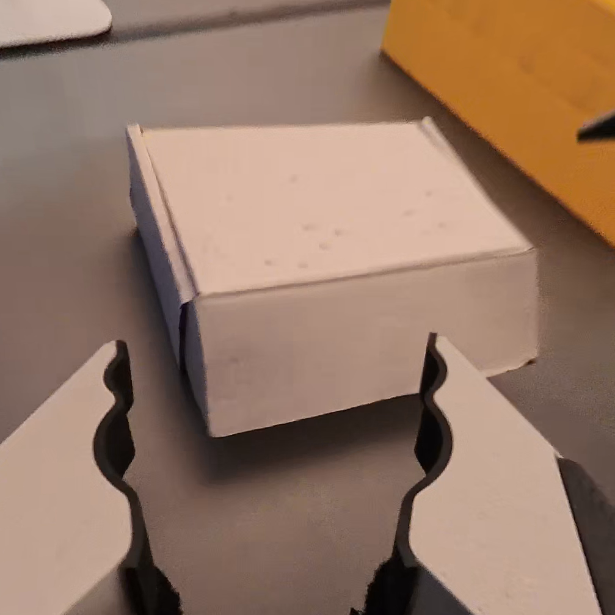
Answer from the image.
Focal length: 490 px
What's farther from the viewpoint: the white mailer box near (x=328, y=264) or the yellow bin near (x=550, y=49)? As for the white mailer box near (x=328, y=264) and the yellow bin near (x=550, y=49), the farther away is the yellow bin.
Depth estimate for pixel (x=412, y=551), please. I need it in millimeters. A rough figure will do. The depth at pixel (x=412, y=551) is 68 mm.
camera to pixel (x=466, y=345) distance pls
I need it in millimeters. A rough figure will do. From the lens, pixel (x=466, y=345) is about 212 mm away.
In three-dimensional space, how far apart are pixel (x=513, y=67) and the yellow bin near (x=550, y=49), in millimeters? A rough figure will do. The distance separating pixel (x=513, y=67) and the yellow bin near (x=550, y=49) is roughly 28 mm.
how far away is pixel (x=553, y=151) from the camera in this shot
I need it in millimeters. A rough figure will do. By my estimate, pixel (x=553, y=151) is 362 mm from the camera.
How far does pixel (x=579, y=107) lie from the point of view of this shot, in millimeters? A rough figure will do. The z-distance from the camera to pixel (x=579, y=107) is 338 mm.
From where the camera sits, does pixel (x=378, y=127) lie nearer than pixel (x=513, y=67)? Yes.
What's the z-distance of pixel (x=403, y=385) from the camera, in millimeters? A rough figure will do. Pixel (x=403, y=385) appears at a camera distance of 199 mm.
